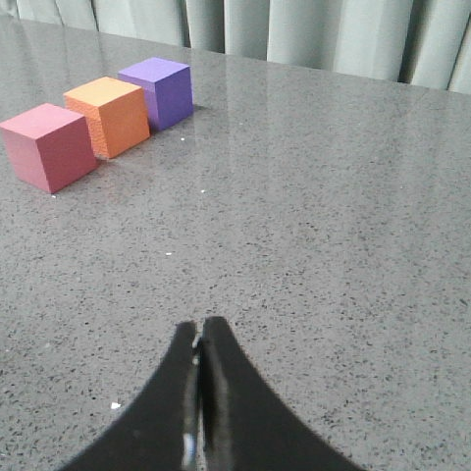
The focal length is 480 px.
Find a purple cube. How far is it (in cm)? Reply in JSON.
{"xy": [165, 78], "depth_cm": 53.8}
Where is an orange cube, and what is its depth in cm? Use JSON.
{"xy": [112, 105], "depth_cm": 49.3}
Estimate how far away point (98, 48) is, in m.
0.824
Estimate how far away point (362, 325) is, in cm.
31.8
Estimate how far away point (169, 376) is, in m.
0.087
